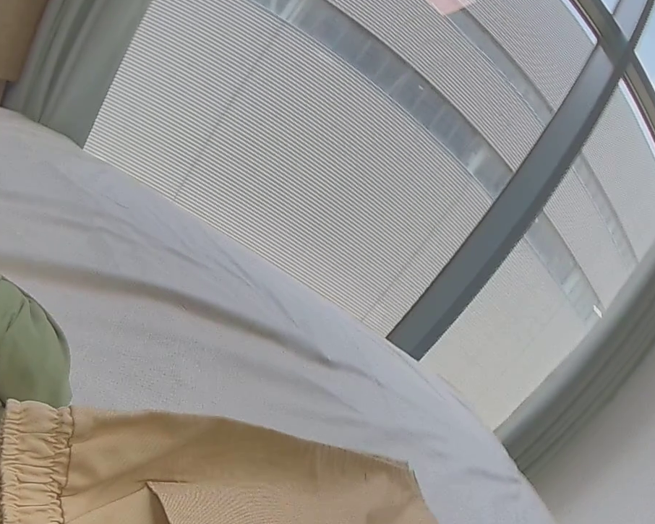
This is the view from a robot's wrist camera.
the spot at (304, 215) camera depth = 130.4 cm
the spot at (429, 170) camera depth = 140.4 cm
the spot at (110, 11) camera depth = 82.3 cm
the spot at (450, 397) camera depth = 128.3 cm
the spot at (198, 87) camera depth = 108.9 cm
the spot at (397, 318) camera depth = 154.8 cm
